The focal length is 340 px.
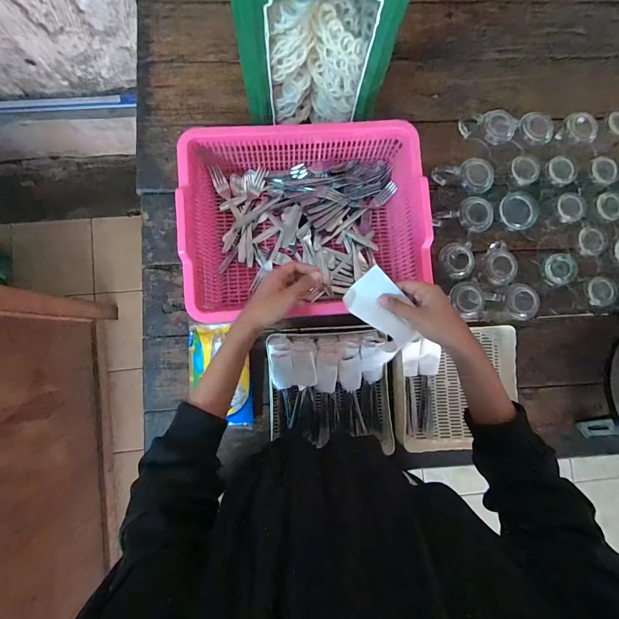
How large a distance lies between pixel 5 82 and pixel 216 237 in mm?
1105

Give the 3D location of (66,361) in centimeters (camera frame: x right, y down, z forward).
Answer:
(-68.6, 14.6, 97.4)

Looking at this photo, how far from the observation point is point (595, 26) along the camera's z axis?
760mm

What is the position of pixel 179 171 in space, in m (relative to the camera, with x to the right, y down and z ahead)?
(-0.203, -0.215, 0.538)

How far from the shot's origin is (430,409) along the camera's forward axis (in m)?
0.642

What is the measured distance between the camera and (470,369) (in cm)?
41.3

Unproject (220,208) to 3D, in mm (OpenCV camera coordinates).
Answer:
(-163, -184, 627)

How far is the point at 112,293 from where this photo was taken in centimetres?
133.8

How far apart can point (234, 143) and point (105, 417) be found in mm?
1016

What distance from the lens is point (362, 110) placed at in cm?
61.2

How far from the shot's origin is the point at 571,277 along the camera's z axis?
0.609 metres

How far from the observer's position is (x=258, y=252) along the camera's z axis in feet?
2.076

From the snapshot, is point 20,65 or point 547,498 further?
point 20,65

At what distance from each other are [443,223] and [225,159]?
16.67 inches

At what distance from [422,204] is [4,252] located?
1.487 m

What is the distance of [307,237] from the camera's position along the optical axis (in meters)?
0.628

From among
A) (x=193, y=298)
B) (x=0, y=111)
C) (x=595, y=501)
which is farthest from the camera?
(x=595, y=501)

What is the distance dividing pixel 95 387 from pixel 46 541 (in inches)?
16.52

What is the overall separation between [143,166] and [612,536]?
79.69 inches

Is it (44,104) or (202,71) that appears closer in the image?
(202,71)

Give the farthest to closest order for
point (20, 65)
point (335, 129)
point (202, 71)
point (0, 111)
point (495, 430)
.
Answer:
point (0, 111) → point (20, 65) → point (202, 71) → point (335, 129) → point (495, 430)

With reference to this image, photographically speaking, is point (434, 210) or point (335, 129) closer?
point (335, 129)

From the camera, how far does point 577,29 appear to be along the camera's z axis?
0.775 metres
